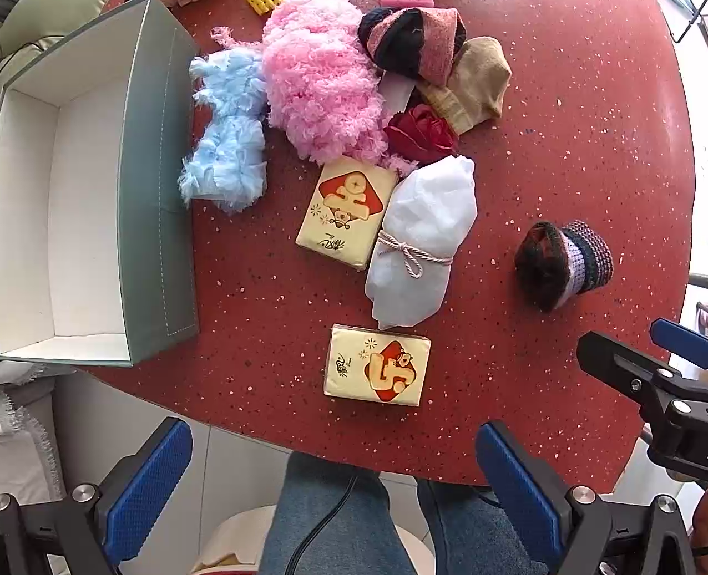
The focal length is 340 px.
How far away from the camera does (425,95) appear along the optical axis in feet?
0.73

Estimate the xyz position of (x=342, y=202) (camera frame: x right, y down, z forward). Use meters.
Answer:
(-0.007, -0.060, 0.234)

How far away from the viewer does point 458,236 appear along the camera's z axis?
0.655ft

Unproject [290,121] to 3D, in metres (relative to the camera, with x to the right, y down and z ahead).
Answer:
(-0.040, -0.111, 0.206)

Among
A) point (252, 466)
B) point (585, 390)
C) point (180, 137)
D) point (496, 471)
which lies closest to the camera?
point (496, 471)

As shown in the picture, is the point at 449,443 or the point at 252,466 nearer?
the point at 449,443

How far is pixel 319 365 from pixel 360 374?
1.60 inches

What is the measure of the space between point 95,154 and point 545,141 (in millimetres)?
420

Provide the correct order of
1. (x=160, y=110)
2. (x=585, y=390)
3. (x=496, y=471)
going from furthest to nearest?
(x=585, y=390) → (x=160, y=110) → (x=496, y=471)

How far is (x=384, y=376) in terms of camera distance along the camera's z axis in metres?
0.24

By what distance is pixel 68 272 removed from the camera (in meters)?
0.26

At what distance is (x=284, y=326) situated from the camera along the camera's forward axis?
26.6 centimetres

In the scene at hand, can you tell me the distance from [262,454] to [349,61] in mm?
957

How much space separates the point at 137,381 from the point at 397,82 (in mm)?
351

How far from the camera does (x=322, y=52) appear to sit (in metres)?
0.18

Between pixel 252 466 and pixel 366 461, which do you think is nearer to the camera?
pixel 366 461

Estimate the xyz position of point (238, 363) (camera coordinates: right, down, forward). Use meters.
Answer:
(-0.096, 0.063, 0.269)

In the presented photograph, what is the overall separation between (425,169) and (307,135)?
7.7 centimetres

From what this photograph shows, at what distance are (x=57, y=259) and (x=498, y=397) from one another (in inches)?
17.98

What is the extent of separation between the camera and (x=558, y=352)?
0.26 m

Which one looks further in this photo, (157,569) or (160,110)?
(157,569)

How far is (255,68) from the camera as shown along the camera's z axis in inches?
8.37

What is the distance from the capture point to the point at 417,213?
0.20m
